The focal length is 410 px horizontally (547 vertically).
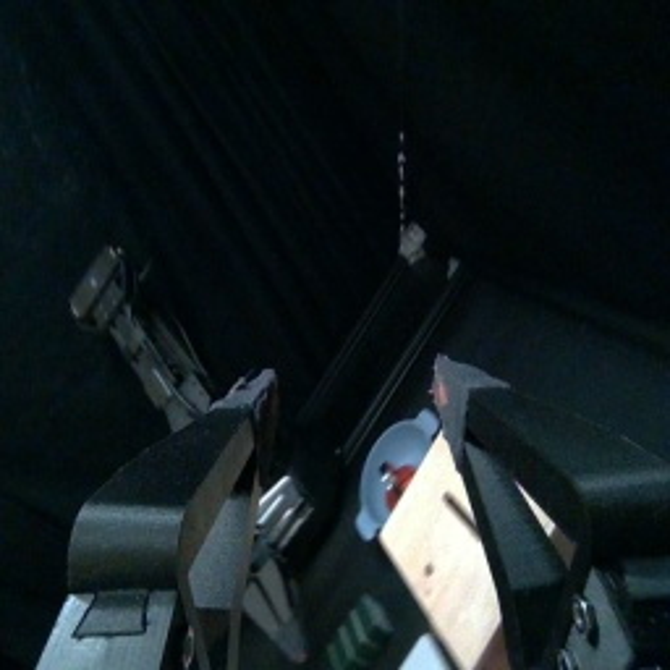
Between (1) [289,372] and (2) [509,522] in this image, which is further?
(1) [289,372]

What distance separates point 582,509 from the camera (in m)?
0.071

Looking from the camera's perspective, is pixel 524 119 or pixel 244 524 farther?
pixel 524 119

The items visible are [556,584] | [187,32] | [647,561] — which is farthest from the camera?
[187,32]

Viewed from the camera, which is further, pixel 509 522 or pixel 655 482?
pixel 509 522

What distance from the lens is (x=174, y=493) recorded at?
0.078m

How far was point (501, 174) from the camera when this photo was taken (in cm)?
50.2

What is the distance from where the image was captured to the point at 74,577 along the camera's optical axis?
71 mm

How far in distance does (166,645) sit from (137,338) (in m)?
0.601

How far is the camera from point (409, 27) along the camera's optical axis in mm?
468

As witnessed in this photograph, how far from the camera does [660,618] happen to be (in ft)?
0.211

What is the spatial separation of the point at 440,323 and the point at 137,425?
568mm

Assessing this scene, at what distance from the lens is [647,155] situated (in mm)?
338

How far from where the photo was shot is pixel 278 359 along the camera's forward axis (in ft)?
2.661

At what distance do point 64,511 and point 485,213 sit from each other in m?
0.812

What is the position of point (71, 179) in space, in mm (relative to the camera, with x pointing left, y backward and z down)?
(412, -641, -186)

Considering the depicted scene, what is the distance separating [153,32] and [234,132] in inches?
6.45

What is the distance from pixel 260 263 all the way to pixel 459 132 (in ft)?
1.306

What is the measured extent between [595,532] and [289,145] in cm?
74.3

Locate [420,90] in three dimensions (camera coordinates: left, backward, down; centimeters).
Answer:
(-11.2, -52.6, -23.8)

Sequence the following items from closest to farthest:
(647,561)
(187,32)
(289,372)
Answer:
(647,561) → (187,32) → (289,372)

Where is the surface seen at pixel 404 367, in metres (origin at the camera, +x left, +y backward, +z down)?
(-0.127, -0.734, 0.041)

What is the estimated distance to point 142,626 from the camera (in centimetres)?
6.7
